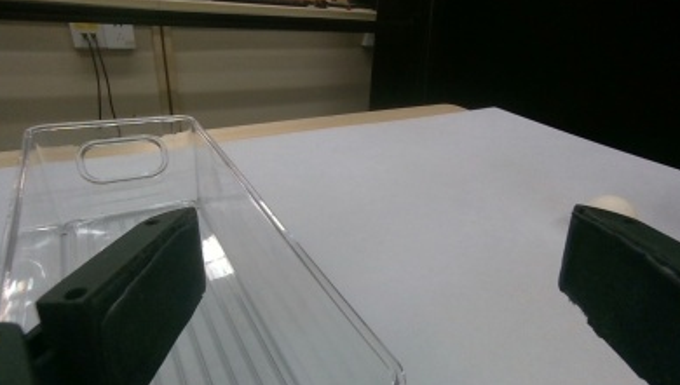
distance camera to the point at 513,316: 9.4 in
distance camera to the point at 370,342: 4.7 in
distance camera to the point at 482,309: 9.5 in
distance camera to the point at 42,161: 9.7 in
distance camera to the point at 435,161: 17.6 in
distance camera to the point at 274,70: 63.7 in
